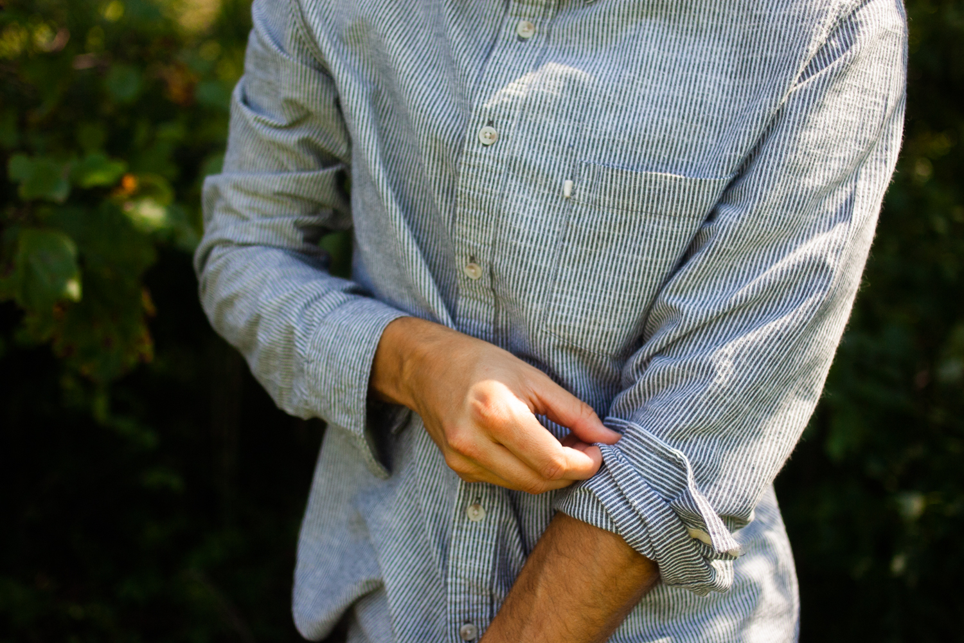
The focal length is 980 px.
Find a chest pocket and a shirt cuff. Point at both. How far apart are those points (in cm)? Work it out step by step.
Chest pocket: at (620, 251), depth ≈ 58.6 cm
Shirt cuff: at (657, 511), depth ≈ 54.3 cm
Difference across the image ≈ 14.8 cm
Depth difference = 58.6 - 54.3 = 4.3 cm
Distance = √(difference across the image² + depth difference²) = √(14.8² + 4.3²) = 15.4 cm
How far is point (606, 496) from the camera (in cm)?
55.3
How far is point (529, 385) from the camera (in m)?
0.575
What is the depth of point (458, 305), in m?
0.640
